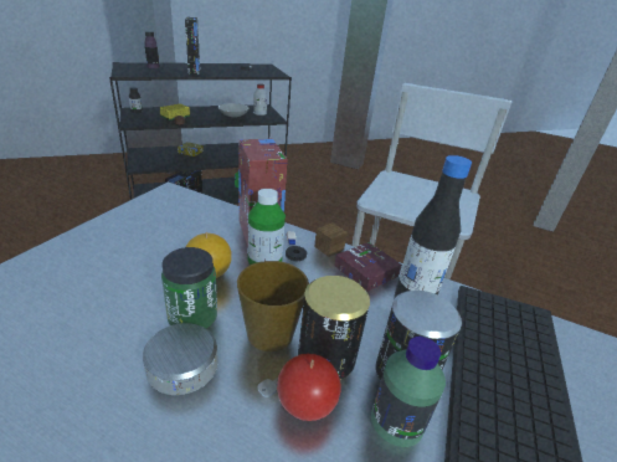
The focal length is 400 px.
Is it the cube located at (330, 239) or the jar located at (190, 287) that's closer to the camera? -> jar
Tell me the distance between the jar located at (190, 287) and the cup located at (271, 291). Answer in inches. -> 4.5
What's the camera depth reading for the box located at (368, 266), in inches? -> 25.3
